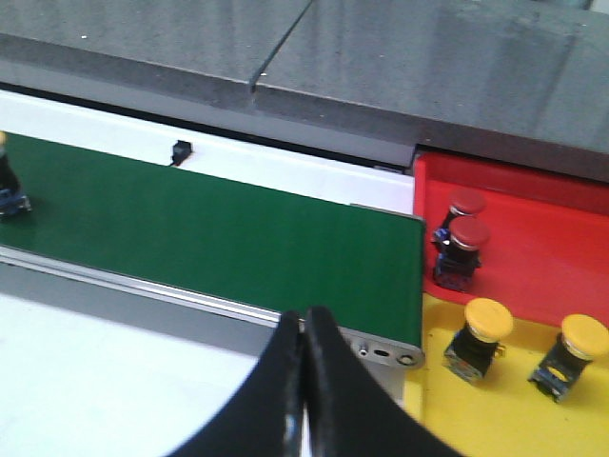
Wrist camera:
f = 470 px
Which is farther from the spot the photo was taken from, the spot at <312, 367> or the spot at <513, 213>?
=> spot at <513, 213>
Depth estimate for the spot at <175, 70>, please. Measure in m. No need to be exact. Leave out the unit.
=> 0.61
Which is farther from the spot the photo was taken from, the spot at <513, 223> or the spot at <372, 354>?
=> spot at <513, 223>
Is it the case that the spot at <516, 169> is closer to the camera than the spot at <321, 219>?
=> Nope.
how far is it the spot at <321, 219> to the spot at <513, 223>
Measure in m. No need to be exact. Leave out the unit.
=> 0.27
What's the 3D distance the spot at <513, 213> to the spot at <372, 354>? Measure in m. No need to be exact. Leave out the unit.
=> 0.33
